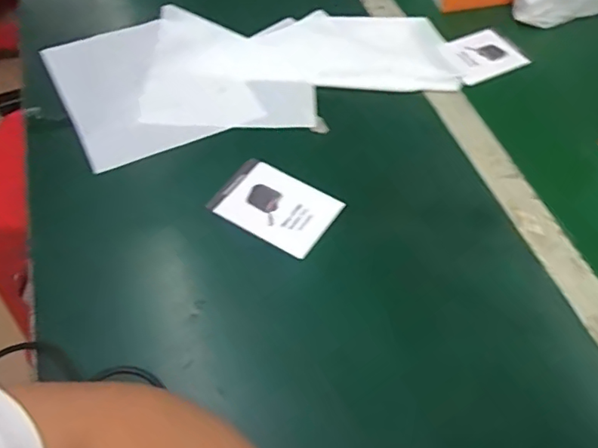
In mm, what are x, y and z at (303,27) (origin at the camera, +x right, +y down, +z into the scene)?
(5, -231, 631)

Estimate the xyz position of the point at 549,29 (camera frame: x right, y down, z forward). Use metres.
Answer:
(0.308, -0.239, 0.652)

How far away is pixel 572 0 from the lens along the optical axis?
62.7 centimetres

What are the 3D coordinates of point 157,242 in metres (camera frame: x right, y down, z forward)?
(-0.116, 0.015, 0.443)

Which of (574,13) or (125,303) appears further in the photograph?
(574,13)

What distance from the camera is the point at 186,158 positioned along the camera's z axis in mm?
507

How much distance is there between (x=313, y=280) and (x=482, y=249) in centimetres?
14.7

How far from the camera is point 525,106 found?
0.65 meters

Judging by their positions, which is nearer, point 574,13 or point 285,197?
point 285,197

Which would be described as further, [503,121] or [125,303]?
[503,121]

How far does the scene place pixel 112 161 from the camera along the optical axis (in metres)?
0.50

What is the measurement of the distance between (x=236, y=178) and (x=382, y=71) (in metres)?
0.22

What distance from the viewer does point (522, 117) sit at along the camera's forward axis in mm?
659

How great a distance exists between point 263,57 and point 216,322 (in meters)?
0.31

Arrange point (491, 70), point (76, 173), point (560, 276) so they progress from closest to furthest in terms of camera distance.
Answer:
1. point (560, 276)
2. point (76, 173)
3. point (491, 70)

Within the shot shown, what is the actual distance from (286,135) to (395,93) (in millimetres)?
132

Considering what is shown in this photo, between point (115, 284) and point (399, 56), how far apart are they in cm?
39.7

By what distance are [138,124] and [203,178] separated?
92 millimetres

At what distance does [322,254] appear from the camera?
447 millimetres

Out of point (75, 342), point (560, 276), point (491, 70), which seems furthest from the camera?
point (491, 70)

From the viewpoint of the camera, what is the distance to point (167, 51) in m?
0.59

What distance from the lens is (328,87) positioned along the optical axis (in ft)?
1.87

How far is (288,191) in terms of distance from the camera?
487mm
